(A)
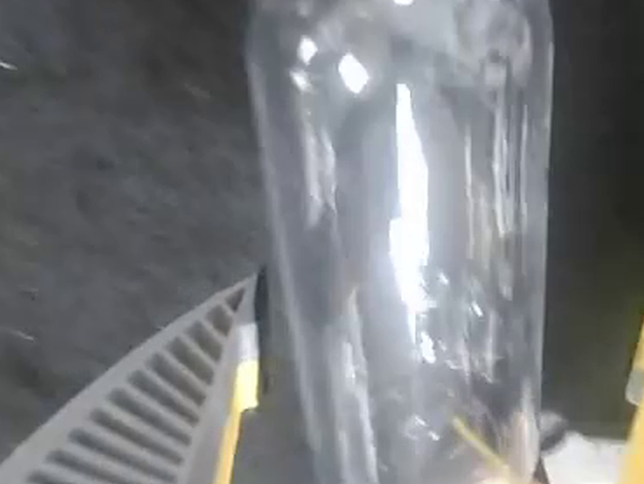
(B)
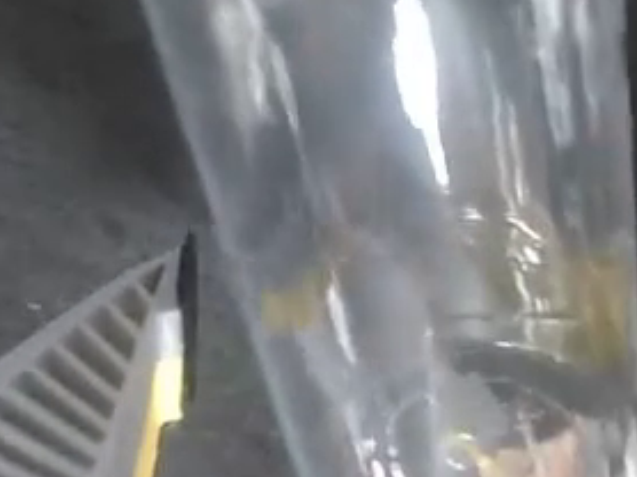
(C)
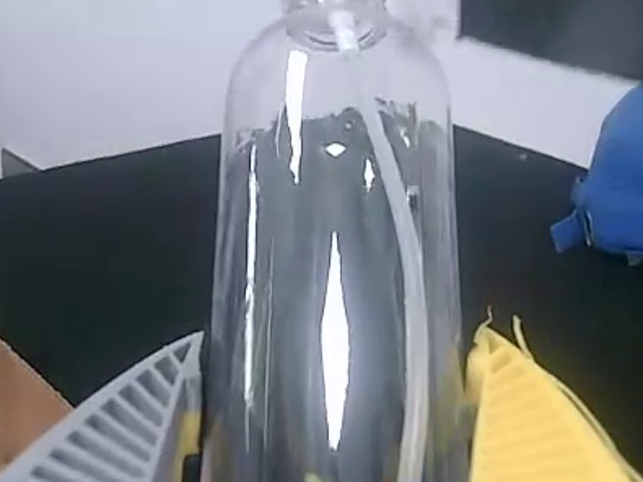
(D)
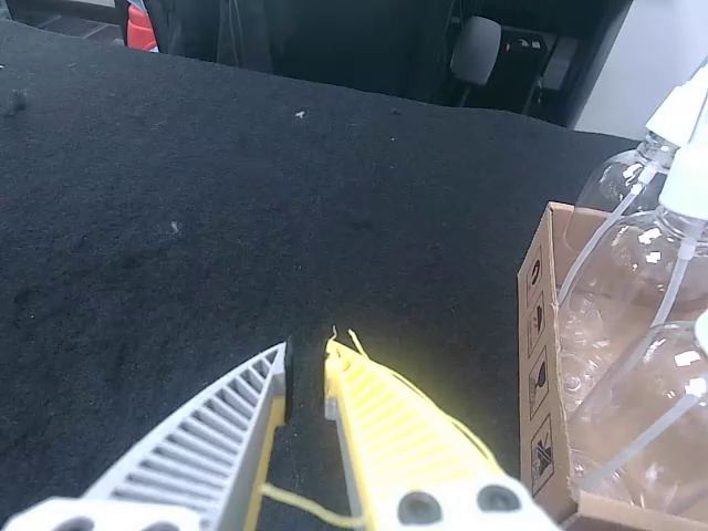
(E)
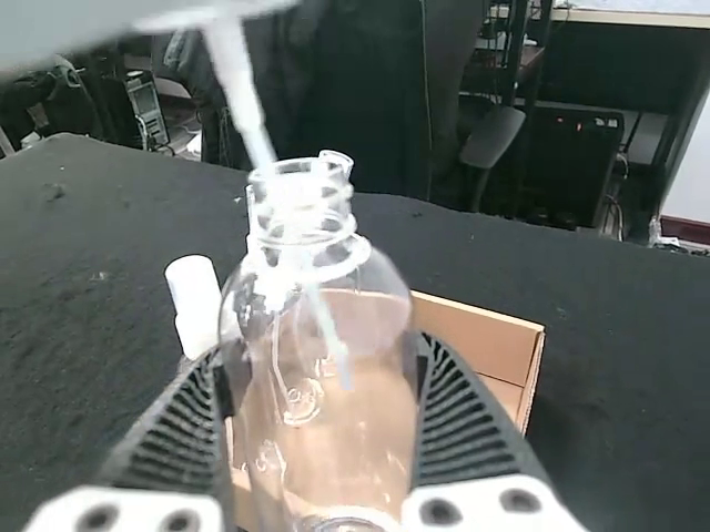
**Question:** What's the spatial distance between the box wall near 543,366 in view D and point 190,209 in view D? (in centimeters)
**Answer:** About 21.8 cm

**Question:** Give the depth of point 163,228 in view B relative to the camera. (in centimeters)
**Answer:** About 14.2 cm

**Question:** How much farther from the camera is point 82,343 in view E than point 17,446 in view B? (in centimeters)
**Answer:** 26.9 cm

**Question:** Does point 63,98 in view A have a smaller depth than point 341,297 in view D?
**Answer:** Yes

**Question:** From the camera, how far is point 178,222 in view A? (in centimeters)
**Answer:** About 15.6 cm

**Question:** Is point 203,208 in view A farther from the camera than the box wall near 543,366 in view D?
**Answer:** No

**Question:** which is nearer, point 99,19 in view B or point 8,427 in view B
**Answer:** Point 8,427 in view B

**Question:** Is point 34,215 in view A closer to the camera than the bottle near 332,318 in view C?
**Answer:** No

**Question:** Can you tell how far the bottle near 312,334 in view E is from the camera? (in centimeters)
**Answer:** About 10.8 cm

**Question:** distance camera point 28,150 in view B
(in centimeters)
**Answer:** About 13.5 cm

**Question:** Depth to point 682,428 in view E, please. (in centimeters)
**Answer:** About 28.0 cm

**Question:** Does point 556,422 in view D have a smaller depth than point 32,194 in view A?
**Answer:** No

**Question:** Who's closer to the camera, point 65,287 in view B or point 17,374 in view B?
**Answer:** Point 17,374 in view B

